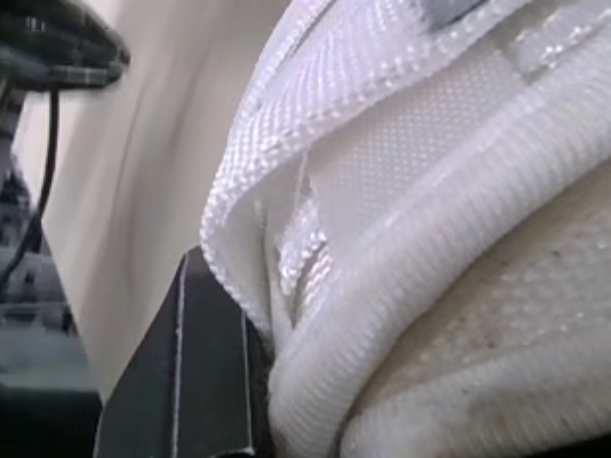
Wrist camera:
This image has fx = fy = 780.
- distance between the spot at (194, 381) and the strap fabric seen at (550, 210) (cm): 3.2
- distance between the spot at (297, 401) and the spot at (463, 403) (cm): 1.3
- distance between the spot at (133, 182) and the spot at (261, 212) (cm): 29.5
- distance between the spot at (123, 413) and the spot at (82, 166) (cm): 34.8
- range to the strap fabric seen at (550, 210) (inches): 2.2
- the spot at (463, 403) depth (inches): 2.2
